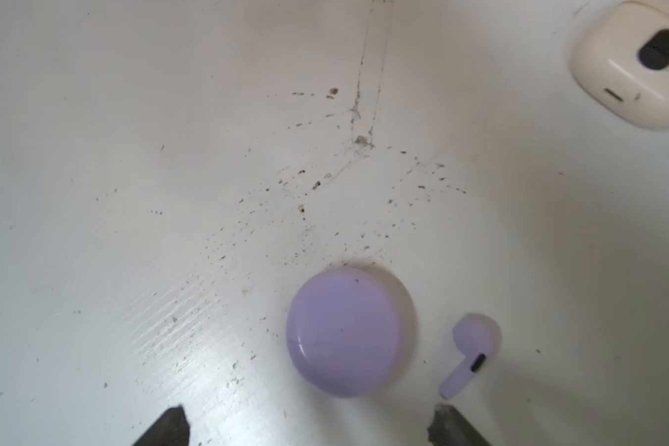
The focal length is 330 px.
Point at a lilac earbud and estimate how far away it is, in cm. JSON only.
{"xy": [471, 352], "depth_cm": 14.1}
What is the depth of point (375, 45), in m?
0.182
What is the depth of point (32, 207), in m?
0.192
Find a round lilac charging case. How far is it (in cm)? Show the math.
Pixel: (349, 330)
Opposite edges: (286, 332), (401, 332)
Span in the image = 401 - 286 = 115 px
Physical span ~ 4.5 cm
Depth = focal length * physical span / span in the image = 330 * 4.5 / 115 = 12.9 cm
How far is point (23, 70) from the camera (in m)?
0.217
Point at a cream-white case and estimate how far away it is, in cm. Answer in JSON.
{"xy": [652, 60], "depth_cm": 13.6}
